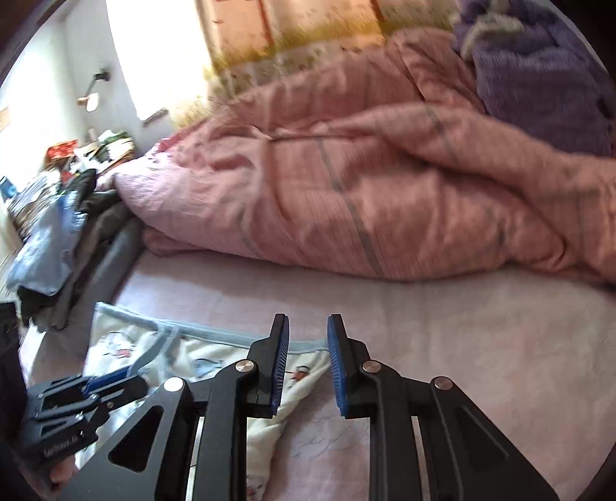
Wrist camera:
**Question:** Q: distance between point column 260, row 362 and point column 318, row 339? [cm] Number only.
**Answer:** 8.8

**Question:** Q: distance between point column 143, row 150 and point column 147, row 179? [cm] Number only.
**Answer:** 128.1

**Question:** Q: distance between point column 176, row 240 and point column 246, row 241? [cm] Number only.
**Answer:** 14.6

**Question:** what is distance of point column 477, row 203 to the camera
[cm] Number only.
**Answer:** 15.8

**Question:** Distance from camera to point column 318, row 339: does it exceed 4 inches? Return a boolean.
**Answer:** true

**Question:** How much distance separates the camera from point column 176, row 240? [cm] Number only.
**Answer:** 28.6

